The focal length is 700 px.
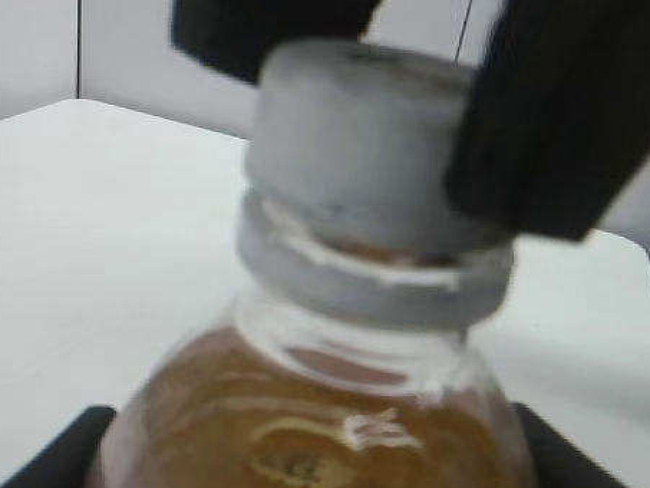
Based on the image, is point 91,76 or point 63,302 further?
point 91,76

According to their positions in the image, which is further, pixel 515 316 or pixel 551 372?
pixel 515 316

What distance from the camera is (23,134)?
1.971 feet

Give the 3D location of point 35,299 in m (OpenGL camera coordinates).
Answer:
(-0.163, -0.031, -0.390)

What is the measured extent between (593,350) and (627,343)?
1.19 inches

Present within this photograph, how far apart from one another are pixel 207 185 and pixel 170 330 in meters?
0.206

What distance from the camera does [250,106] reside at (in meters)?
0.670

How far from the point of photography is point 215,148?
646mm

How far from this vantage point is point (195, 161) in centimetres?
60.9

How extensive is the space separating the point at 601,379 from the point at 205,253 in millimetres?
255

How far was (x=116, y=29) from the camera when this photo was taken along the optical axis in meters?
0.682

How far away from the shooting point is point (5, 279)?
40.2 cm

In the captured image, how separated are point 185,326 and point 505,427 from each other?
30.5cm

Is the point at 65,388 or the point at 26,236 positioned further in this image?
the point at 26,236

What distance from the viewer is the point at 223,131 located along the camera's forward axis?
2.261 ft

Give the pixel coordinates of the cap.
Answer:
(363, 147)

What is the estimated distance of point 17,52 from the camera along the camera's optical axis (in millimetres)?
656

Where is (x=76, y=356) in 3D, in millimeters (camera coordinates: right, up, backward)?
(-126, -57, -351)
